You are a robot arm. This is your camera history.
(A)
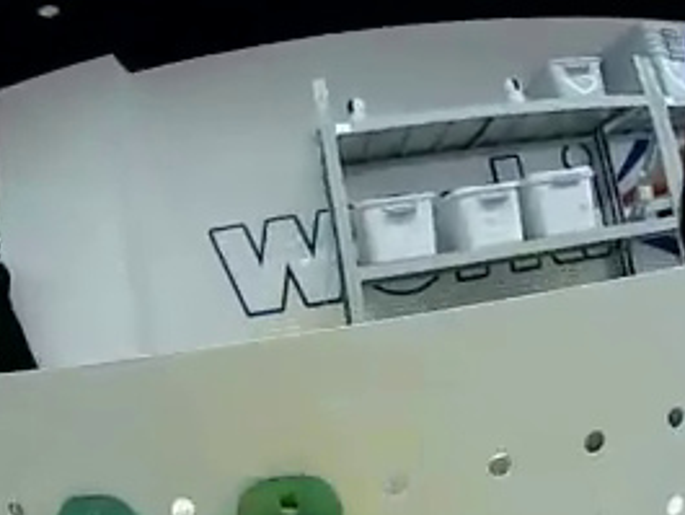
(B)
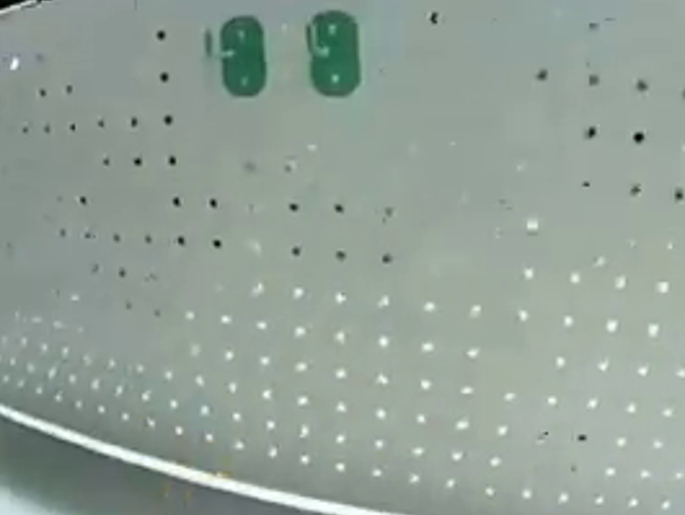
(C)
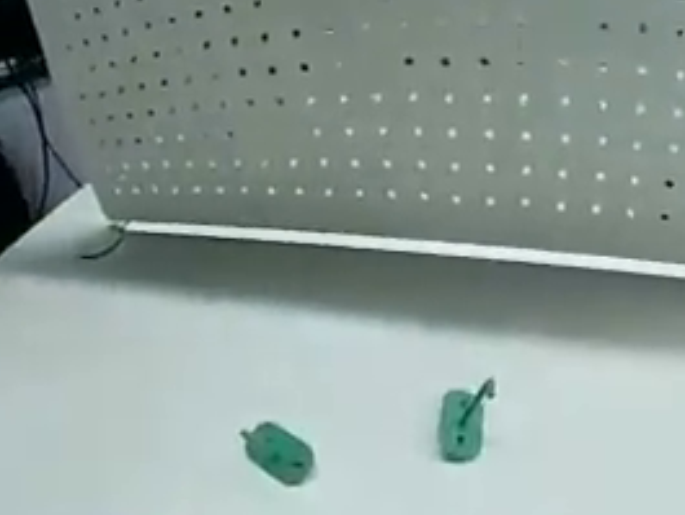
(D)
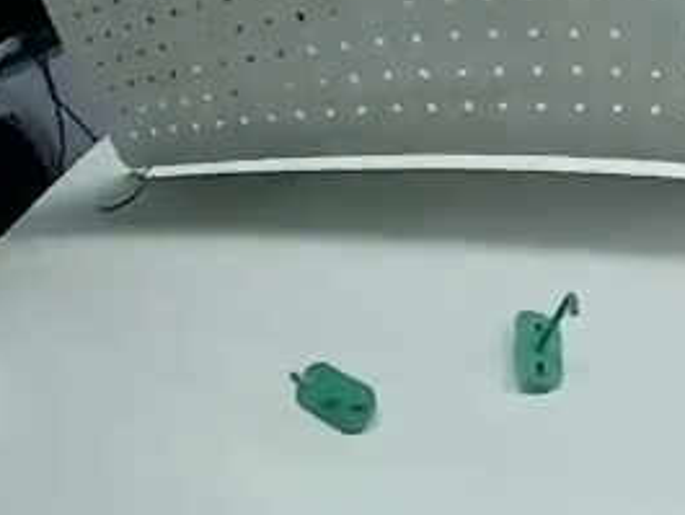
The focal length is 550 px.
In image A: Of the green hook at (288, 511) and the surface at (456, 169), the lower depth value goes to the green hook at (288, 511).
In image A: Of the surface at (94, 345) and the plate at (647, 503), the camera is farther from the surface at (94, 345).
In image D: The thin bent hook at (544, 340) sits 0.24 m from the camera.
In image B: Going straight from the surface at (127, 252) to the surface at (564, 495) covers 0.34 m.
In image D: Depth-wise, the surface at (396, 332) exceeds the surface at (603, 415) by 0.07 m.
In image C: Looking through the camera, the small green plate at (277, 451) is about 0.28 m away.
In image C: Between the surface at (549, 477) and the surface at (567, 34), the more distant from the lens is the surface at (567, 34).
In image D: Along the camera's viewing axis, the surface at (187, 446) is 0.26 m out.
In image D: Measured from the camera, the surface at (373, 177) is 0.41 m away.
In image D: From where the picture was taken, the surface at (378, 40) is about 0.35 m away.
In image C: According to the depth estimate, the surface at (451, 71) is 0.34 m from the camera.
